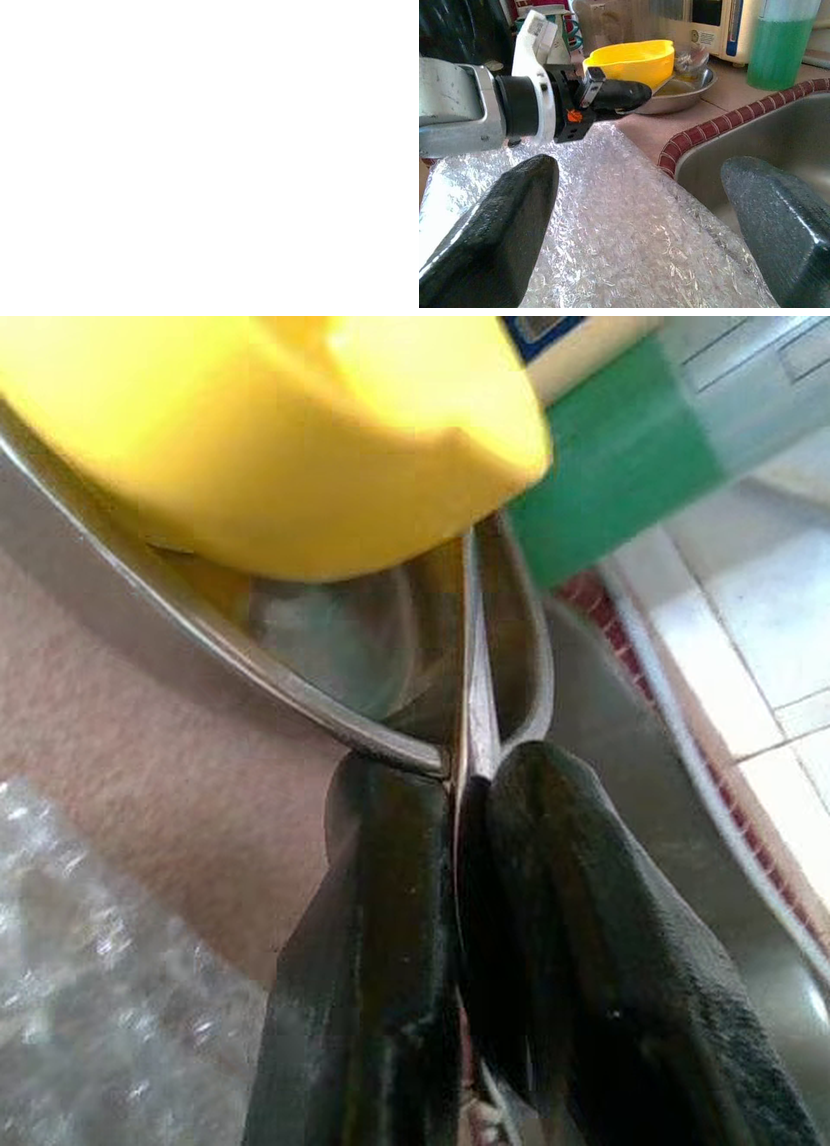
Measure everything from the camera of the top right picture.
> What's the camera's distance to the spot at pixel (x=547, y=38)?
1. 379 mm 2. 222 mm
2
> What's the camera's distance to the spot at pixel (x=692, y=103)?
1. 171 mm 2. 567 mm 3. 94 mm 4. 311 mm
4
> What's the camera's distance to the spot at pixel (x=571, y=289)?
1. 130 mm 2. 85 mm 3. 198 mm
1
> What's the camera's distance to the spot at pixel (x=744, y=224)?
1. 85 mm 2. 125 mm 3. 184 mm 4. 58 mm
1
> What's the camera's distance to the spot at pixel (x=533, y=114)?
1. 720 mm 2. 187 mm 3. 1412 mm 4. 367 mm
2
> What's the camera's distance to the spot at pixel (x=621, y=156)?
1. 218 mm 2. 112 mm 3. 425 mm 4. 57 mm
1
